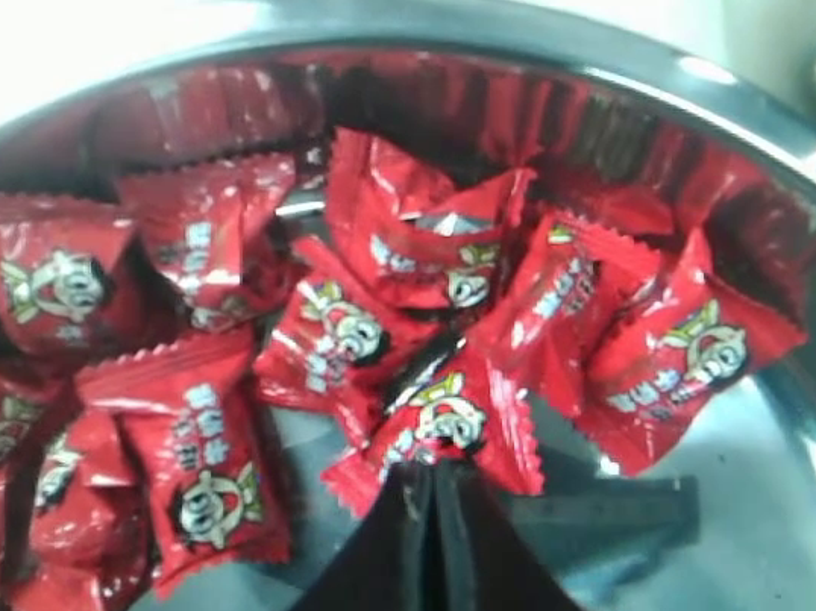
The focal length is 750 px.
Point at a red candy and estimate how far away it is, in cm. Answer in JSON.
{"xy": [179, 407], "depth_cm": 12.2}
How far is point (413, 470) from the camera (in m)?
0.111
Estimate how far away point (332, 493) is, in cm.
13.9
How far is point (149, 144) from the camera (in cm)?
11.8
